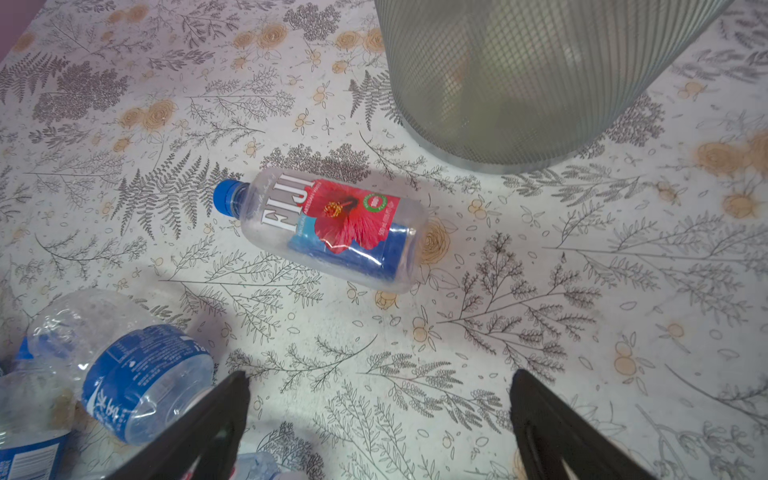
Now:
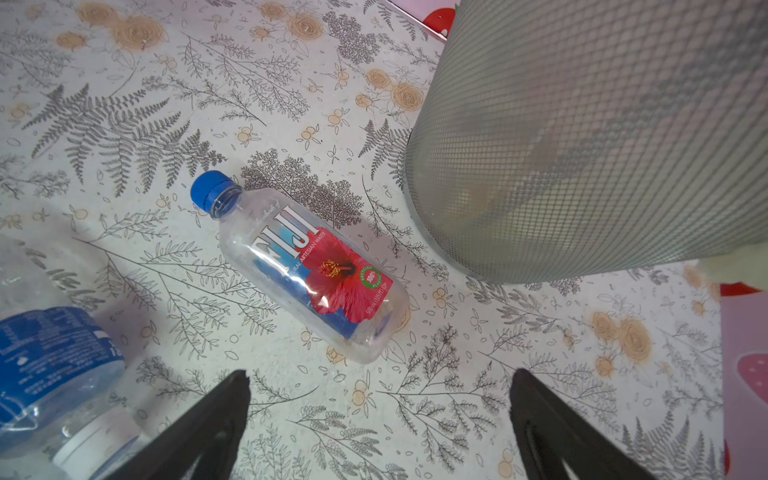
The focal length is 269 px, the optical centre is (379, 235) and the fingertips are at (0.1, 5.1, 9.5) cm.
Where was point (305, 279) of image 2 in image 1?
[314, 228]
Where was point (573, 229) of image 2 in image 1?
[567, 20]
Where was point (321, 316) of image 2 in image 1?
[340, 256]
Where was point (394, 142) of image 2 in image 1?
[380, 86]
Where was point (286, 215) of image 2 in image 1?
[283, 181]
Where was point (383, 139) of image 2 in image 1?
[368, 90]
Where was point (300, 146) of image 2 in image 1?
[297, 134]
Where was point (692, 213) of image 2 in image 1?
out of view
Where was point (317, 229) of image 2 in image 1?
[313, 182]
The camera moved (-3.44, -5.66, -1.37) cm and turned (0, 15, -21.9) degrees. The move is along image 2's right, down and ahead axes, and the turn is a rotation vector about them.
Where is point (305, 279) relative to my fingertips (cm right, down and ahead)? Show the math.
Match in image 1: (314, 228)
Lens distortion: small
Corrected for the turn = (314, 228) rotated by (0, -15, 21.9) degrees = (243, 187)
Disparity in y = 187 − 279 = -92 px
Pixels from centre = 187 − 235 = -48 px
Depth = (focal length × move down − pixels from centre × move ahead) / disparity = (269 × (-5.66) − (-48) × (-1.37)) / (-92) = (-1522.54 − 65.76) / (-92) = -1588.3 / (-92) = 17.3 cm
Right of the camera ≈ -4.7 cm
Down from the camera ≈ 2.6 cm
Offset = (right, down, depth) − fingertips = (-4.7, 2.6, 17.3) − (0.1, 5.1, 9.5) = (-4.8, -2.5, 7.8) cm
Would closing now pinch that exact spot? no
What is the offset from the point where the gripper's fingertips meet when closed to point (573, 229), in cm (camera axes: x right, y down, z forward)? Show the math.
Match in image 1: (567, 20)
Lens distortion: small, but non-square pixels can throw off triangulation
Depth ≈ 15.7 cm
Right of the camera = (x − centre x) × depth / focal length = (573 − 379) × 15.7 / 269 = 11.3 cm
Down from the camera = (y − centre y) × depth / focal length = (229 − 235) × 15.7 / 269 = -0.4 cm
Offset = (right, down, depth) − fingertips = (11.3, -0.4, 15.7) − (0.1, 5.1, 9.5) = (11.2, -5.5, 6.2) cm
Would closing now pinch that exact spot? no
